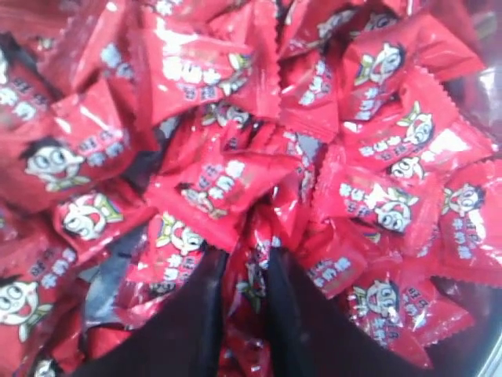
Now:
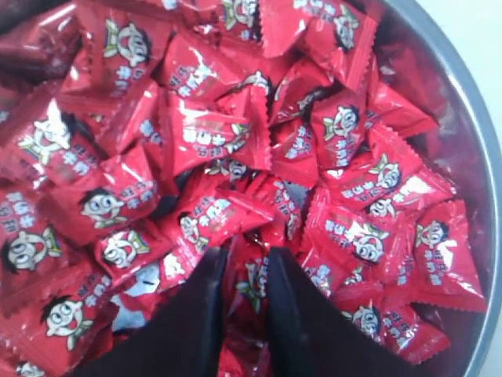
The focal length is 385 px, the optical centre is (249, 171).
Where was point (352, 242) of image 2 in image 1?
[374, 209]
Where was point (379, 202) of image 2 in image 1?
[404, 161]
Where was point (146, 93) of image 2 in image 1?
[109, 5]
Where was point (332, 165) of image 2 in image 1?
[354, 115]
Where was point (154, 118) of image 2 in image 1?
[122, 43]
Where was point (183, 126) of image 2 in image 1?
[163, 56]
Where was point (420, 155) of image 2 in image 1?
[456, 104]
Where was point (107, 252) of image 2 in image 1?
[67, 221]
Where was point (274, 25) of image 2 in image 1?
out of view
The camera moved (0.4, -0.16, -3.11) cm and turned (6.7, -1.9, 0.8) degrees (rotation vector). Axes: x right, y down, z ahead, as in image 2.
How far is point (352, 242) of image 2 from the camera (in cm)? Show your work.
Same point in image 1: (374, 209)
Lens distortion: small
With the camera's turn undone = (374, 209) rotated by (-6.7, 1.9, -0.8) degrees = (392, 254)
Disparity in x = 392 - 352 = 40 px
Pixels from centre = 392 - 249 = 143 px
Depth = (focal length * move right - pixels from centre * move ahead) / disparity = (385 * 0.4 - 143 * (-3.11)) / 40 = (154 - (-444.73)) / 40 = 598.73 / 40 = 15.0 cm
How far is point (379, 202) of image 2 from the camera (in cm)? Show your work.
Same point in image 1: (404, 161)
Lens distortion: small
With the camera's turn undone = (404, 161) rotated by (-6.7, 1.9, -0.8) degrees = (420, 204)
Disparity in x = 420 - 379 = 41 px
Pixels from centre = 420 - 249 = 171 px
Depth = (focal length * move right - pixels from centre * move ahead) / disparity = (385 * 0.4 - 171 * (-3.11)) / 41 = (154 - (-531.81)) / 41 = 685.81 / 41 = 16.7 cm
